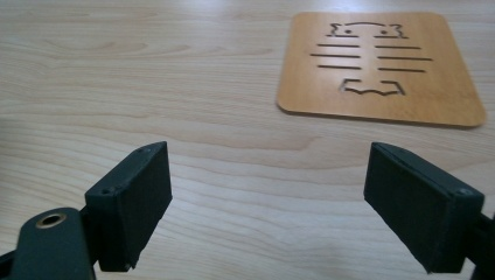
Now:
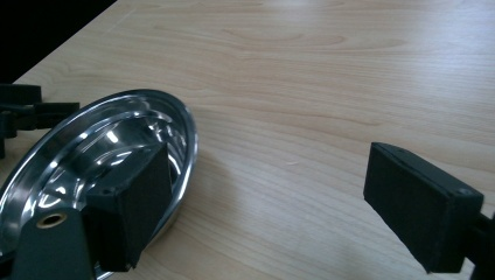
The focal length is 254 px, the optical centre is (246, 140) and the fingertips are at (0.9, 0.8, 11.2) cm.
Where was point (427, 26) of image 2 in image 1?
[209, 33]
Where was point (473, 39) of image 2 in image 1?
[234, 43]
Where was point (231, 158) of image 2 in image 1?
[13, 161]
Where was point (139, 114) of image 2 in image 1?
out of view
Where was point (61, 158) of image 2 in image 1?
out of view
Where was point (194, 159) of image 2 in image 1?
out of view
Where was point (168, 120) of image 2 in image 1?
out of view
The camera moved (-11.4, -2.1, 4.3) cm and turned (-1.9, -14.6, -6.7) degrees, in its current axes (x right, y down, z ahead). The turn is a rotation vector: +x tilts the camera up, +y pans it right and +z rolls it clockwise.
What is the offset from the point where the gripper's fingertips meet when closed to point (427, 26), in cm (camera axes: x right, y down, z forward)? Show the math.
Match in image 1: (209, 33)
Lens distortion: small
With the camera's turn undone = (209, 33) rotated by (1.9, 14.6, 6.7) degrees = (287, 23)
Parallax in x = 287 − 427 = -140 px
Pixels from centre = 287 − 246 = 41 px
Depth = (focal length × move right − pixels from centre × move ahead) / parallax = (254 × (-11.4) − 41 × 4.3) / (-140) = (-2895.6 − 176.3) / (-140) = -3071.9 / (-140) = 21.9 cm
Right of the camera ≈ 15.8 cm
Down from the camera ≈ -10.0 cm
From the fingertips = (right, down, depth) − fingertips = (15.8, -10.0, 21.9) − (0.9, 0.8, 11.2) = (14.9, -10.8, 10.7) cm
Between the fingers? no
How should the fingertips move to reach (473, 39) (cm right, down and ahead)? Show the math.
Match in image 1: (234, 43)
Lens distortion: small
With the camera's turn undone = (234, 43) rotated by (1.9, 14.6, 6.7) degrees = (312, 34)
Parallax in x = 312 − 473 = -161 px
Pixels from centre = 312 − 246 = 66 px
Depth = (focal length × move right − pixels from centre × move ahead) / parallax = (254 × (-11.4) − 66 × 4.3) / (-161) = (-2895.6 − 283.8) / (-161) = -3179.4 / (-161) = 19.7 cm
Right of the camera ≈ 17.7 cm
Down from the camera ≈ -8.0 cm
From the fingertips = (right, down, depth) − fingertips = (17.7, -8.0, 19.7) − (0.9, 0.8, 11.2) = (16.8, -8.8, 8.5) cm
Between the fingers? no
